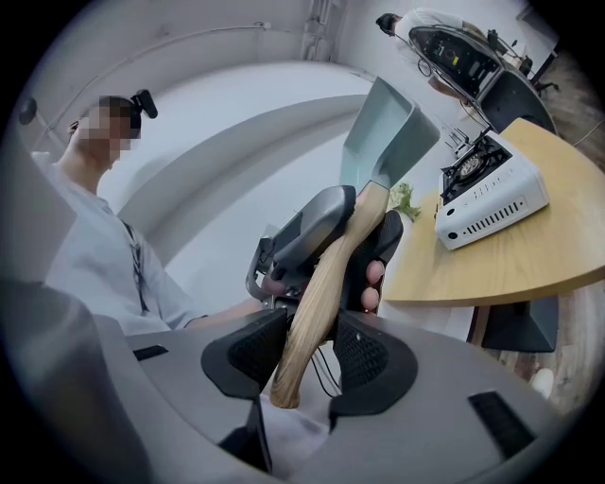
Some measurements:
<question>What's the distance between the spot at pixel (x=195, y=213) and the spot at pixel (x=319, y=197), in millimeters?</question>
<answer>Approx. 522 mm</answer>
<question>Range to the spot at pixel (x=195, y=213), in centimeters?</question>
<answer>Approx. 41.6 cm</answer>
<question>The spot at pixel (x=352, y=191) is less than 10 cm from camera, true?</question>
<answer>Yes</answer>
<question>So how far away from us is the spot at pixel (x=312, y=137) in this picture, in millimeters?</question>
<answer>Approx. 651 mm</answer>
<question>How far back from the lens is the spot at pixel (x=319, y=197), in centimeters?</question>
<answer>Approx. 8.0 cm</answer>
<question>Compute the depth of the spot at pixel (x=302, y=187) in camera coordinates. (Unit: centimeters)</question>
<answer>Approx. 52.2 cm</answer>
